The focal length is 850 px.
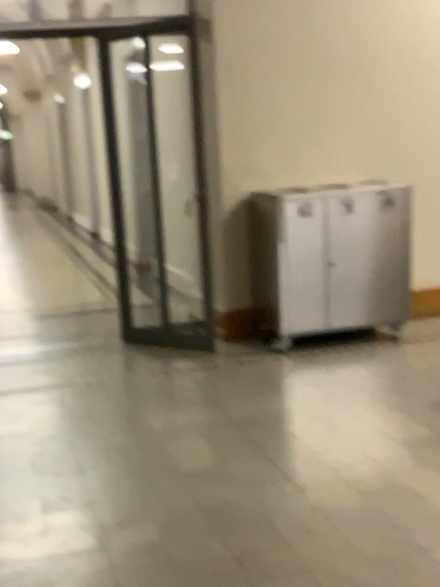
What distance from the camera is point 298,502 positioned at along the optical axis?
10.6 ft

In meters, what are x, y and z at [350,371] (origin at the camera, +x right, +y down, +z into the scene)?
(0.75, 0.45, 4.91)

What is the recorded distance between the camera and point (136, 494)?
340 cm

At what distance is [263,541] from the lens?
9.55 ft

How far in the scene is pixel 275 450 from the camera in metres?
3.79

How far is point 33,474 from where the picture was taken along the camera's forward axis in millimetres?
3663

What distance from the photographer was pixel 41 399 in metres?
4.77

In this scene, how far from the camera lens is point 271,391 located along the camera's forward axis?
4.67 metres

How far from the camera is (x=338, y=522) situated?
9.95 feet

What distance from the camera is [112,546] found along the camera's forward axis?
294 cm
